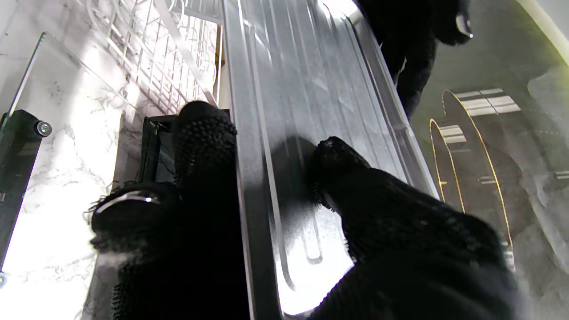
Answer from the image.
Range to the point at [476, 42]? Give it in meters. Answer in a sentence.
The depth is 0.812 m.
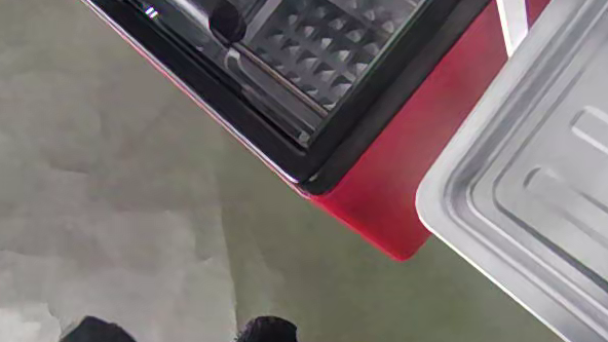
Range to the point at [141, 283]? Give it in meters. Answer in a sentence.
The depth is 0.723 m.
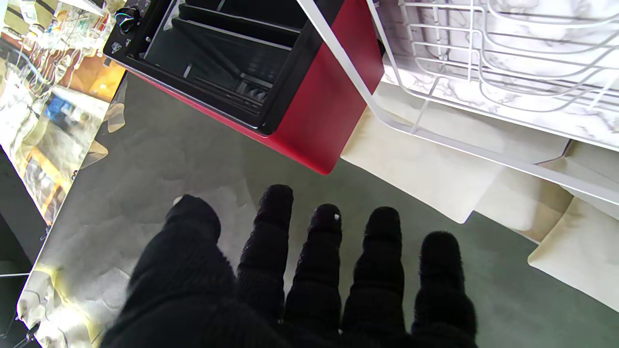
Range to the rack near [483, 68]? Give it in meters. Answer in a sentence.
The depth is 0.302 m.
